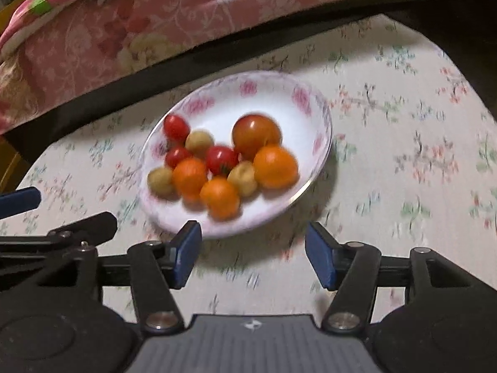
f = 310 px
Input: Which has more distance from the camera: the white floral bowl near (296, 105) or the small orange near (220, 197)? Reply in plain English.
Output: Between the small orange near (220, 197) and the white floral bowl near (296, 105), the one lying at greater depth is the white floral bowl.
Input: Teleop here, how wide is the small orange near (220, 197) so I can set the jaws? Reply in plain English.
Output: The width of the small orange near (220, 197) is 2.7 centimetres.
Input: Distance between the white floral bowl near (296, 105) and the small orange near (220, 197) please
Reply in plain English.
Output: The distance separating the white floral bowl near (296, 105) and the small orange near (220, 197) is roughly 11.7 centimetres.
